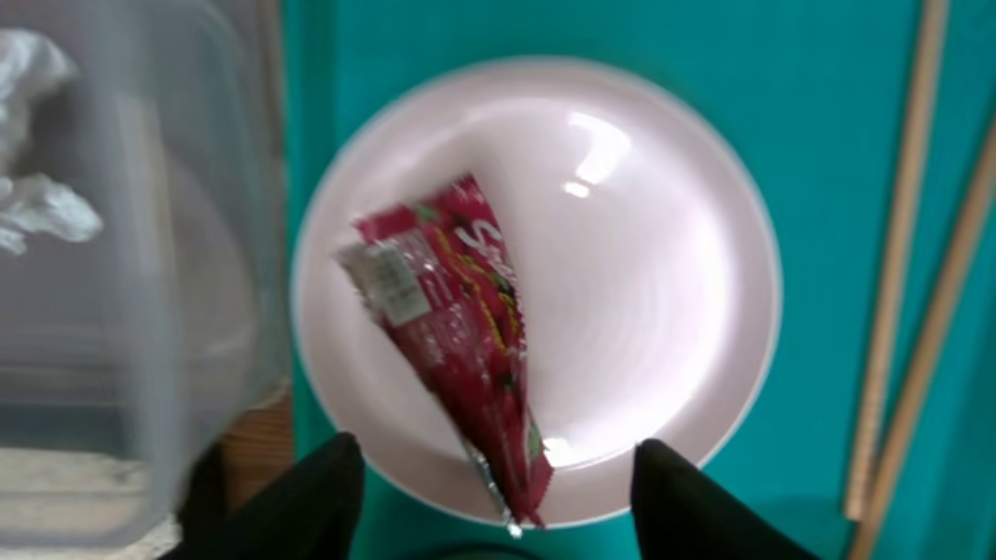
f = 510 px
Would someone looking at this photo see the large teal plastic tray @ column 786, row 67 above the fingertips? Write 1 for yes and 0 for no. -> 1
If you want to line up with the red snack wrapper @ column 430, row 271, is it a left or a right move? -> left
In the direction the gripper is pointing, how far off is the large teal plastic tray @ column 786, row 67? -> 13.5 centimetres
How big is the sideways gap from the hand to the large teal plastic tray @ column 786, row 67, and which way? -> 10.9 centimetres right
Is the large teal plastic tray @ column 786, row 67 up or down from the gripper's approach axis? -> up
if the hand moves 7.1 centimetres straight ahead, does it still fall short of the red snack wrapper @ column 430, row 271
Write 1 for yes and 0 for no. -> 1
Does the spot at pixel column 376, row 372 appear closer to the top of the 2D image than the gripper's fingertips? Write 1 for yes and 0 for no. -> 1
